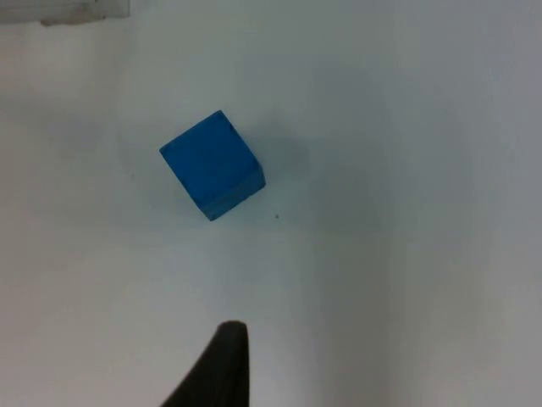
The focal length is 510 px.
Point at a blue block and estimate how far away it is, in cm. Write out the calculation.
Location: (218, 171)
Edges: (190, 129), (239, 202)
Apparent span = √((239 - 190)² + (202 - 129)²) = 88 px
Real span ≈ 6.2 cm
Depth = focal length × real span / apparent span = 510 × 6.2 / 88 = 35.9 cm
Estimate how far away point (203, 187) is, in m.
0.33
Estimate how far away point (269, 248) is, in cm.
36.9
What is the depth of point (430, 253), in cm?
36.1
